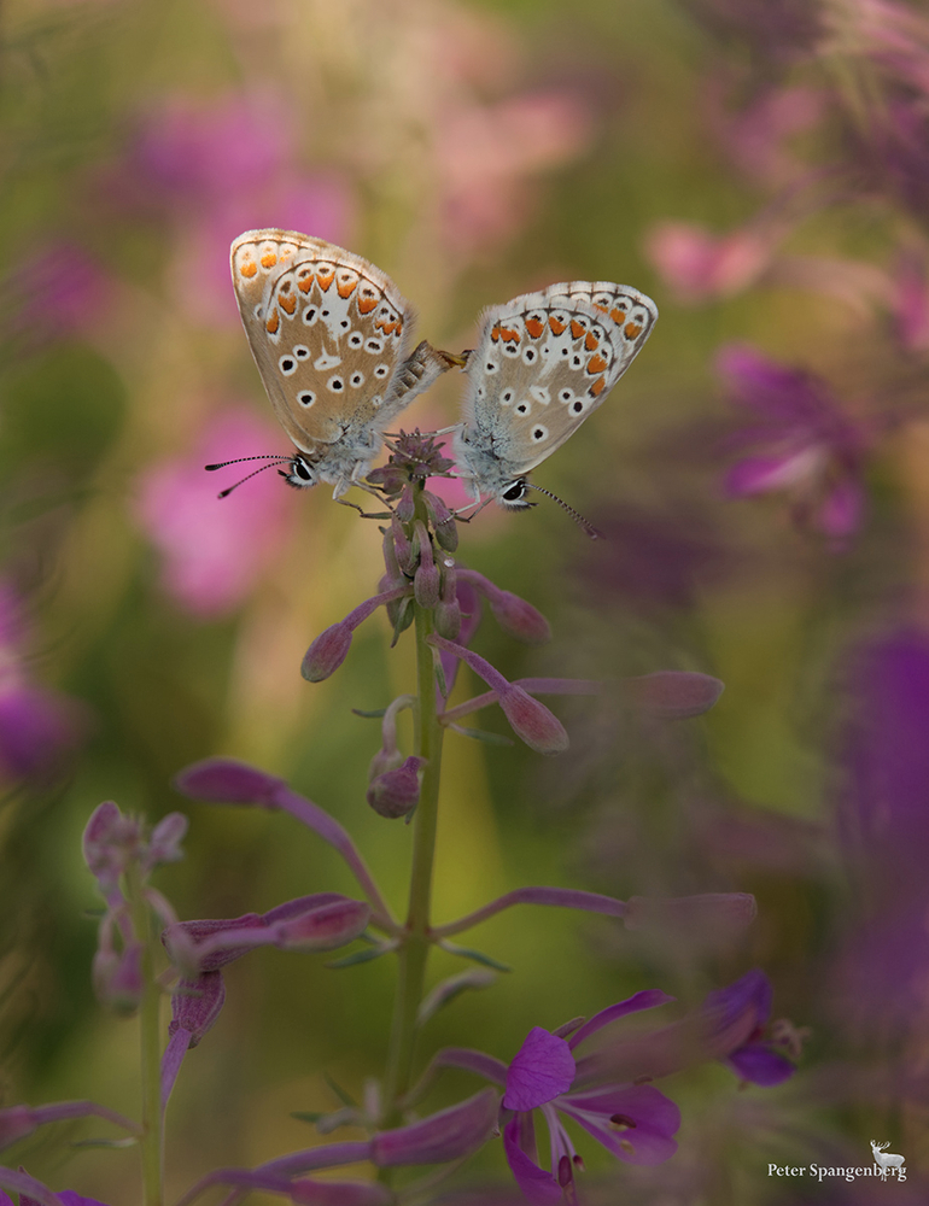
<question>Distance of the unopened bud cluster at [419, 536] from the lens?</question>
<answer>8.8 cm.</answer>
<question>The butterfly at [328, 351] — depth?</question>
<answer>11.6 cm.</answer>
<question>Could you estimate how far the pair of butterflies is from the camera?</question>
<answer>11.9 cm.</answer>
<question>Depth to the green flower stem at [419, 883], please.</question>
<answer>8.9 cm.</answer>
